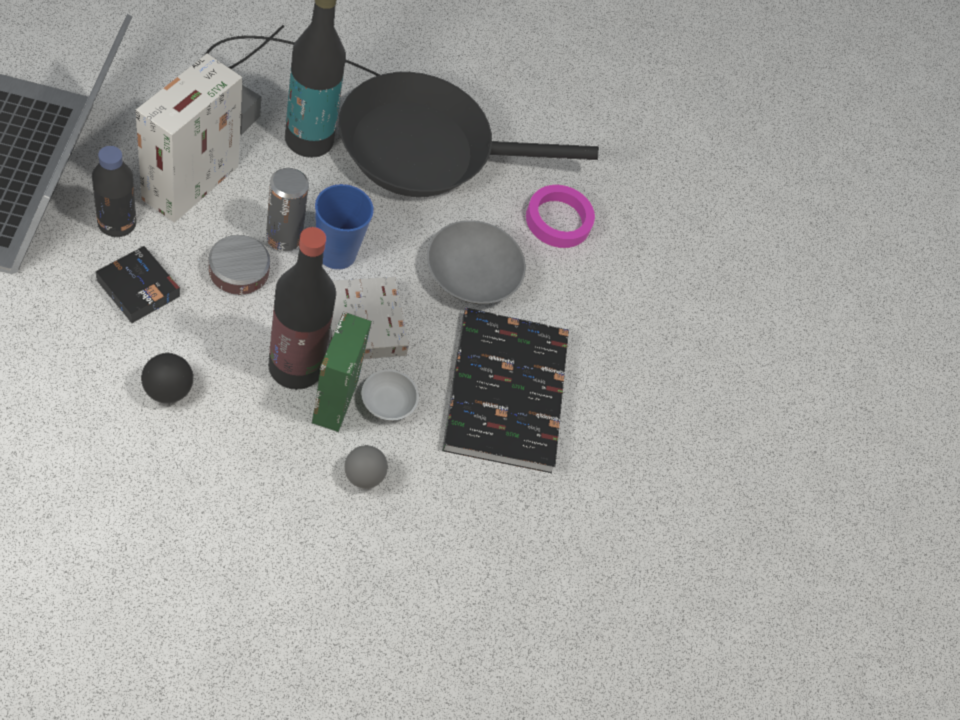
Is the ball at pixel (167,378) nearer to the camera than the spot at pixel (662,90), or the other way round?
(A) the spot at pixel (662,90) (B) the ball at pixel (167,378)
B
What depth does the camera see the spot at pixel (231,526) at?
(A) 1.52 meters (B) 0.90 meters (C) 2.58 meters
A
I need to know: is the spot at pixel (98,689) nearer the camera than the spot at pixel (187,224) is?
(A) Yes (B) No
A
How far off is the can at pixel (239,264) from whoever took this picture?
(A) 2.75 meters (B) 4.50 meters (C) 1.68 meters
C
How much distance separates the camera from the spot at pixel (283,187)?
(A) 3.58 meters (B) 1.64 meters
B
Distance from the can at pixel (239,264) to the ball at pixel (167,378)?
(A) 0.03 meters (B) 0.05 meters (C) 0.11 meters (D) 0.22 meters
D
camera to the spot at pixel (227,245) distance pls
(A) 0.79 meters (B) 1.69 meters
B
